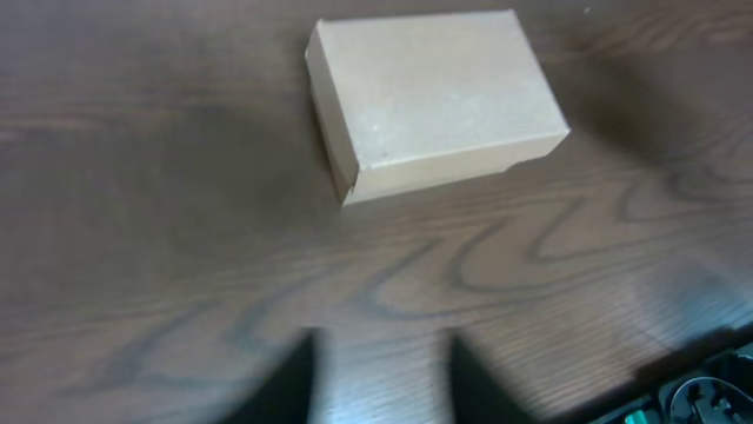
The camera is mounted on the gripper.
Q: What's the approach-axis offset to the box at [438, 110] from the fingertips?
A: Close to 24.0 cm.
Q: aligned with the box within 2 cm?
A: nope
